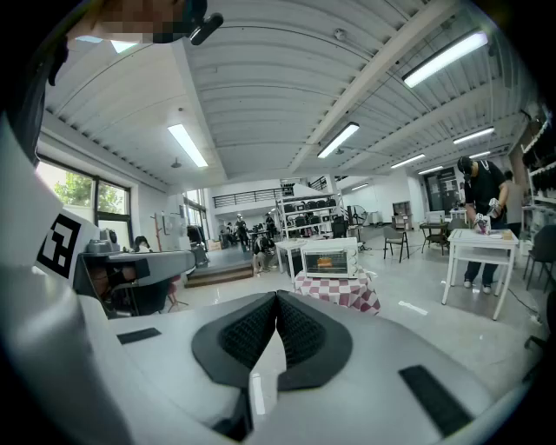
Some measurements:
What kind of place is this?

A large indoor workshop or lab

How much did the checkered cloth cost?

I can't tell its price from the photo.

How far from the camera would you say the point at column 337, row 160 is (feet)?

11.7 feet

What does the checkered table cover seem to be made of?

Fabric

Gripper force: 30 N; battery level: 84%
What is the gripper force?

The gripper force is 30 N.

What's the depth of the toaster oven located at column 328, row 258 in this frame (feet)?

3.0 feet

